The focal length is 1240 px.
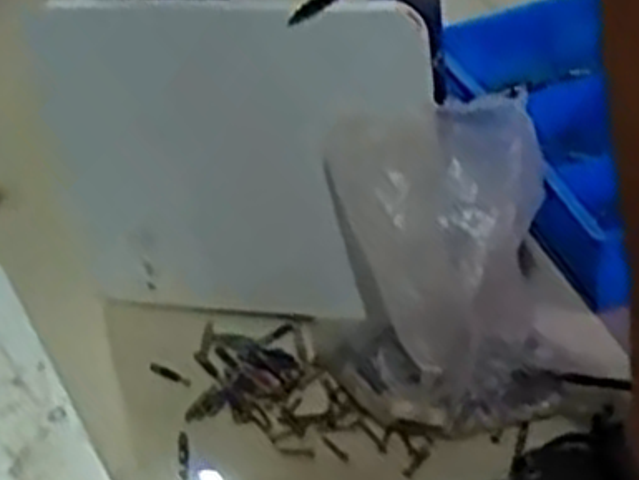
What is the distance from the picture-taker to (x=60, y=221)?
1006 millimetres

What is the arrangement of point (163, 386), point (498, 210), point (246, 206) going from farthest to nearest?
point (246, 206) > point (163, 386) > point (498, 210)

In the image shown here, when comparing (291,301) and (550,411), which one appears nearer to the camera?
(550,411)

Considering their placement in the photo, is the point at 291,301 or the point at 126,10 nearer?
the point at 126,10

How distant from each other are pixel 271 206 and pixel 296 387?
0.792ft

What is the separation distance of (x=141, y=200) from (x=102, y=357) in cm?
14.0

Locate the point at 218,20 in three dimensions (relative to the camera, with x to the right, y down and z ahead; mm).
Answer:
(-89, -194, 1114)

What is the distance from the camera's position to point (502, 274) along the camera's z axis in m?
0.92

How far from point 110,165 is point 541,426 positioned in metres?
0.40

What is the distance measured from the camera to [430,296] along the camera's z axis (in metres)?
0.89

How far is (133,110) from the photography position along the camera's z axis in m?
1.02

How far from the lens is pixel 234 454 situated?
909 millimetres

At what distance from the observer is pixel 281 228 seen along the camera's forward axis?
115.4 cm

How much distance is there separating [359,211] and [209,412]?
0.21 m

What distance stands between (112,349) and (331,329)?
18.8cm

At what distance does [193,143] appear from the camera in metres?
1.08

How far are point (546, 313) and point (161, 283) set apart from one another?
321mm

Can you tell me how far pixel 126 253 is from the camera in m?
1.03

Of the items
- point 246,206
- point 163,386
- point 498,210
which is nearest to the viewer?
point 498,210

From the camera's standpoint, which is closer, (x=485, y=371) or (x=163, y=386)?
(x=485, y=371)

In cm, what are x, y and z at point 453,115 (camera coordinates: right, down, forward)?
(9.8, -9.1, 89.6)

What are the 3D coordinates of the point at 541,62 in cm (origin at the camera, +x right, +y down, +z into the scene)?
(21.8, -17.4, 120.1)

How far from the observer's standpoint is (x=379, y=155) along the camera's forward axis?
0.86m
